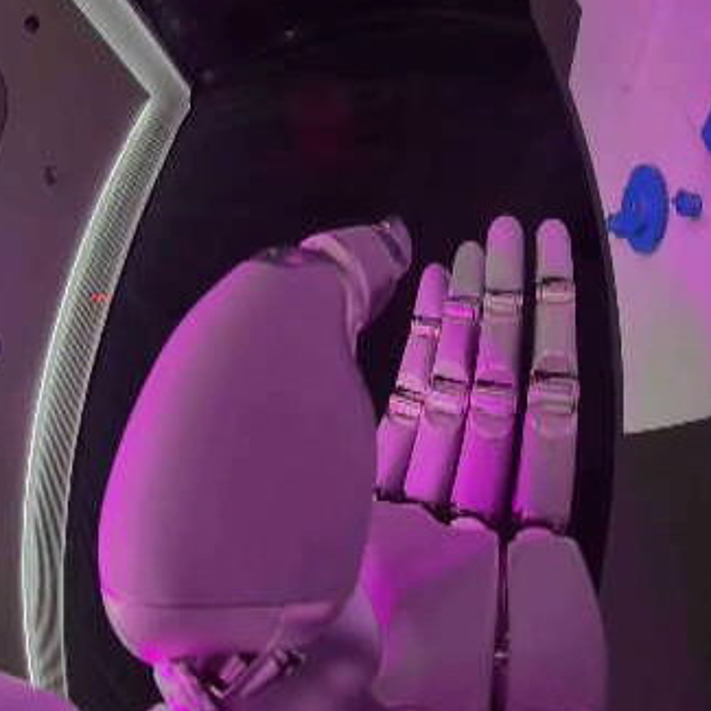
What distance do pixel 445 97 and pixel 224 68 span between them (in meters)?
1.364

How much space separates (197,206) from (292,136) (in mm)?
467

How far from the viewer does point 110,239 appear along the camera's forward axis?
3.726 ft

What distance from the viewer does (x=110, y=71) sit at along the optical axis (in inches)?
37.91

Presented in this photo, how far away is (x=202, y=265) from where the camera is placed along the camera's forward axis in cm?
100.2

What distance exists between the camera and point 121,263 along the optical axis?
3.899 feet

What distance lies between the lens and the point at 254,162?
1.034 meters

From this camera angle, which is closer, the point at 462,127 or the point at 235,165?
the point at 462,127

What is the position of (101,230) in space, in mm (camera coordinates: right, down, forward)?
(-1267, -478, 1100)

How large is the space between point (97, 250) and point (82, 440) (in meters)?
0.760

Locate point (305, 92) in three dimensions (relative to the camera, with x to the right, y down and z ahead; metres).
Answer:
(-0.204, -0.878, 1.042)

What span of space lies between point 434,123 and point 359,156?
0.861ft

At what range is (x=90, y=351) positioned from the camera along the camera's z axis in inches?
43.39

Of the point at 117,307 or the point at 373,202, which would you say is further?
the point at 117,307

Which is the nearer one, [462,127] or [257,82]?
[462,127]

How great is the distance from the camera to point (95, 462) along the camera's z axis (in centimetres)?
100.3

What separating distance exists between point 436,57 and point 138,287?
4.823 ft

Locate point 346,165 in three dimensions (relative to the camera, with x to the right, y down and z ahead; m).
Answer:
(-0.026, -0.499, 0.897)

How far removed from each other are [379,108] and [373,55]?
295mm

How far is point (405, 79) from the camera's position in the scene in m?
0.902

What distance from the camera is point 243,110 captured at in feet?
3.766
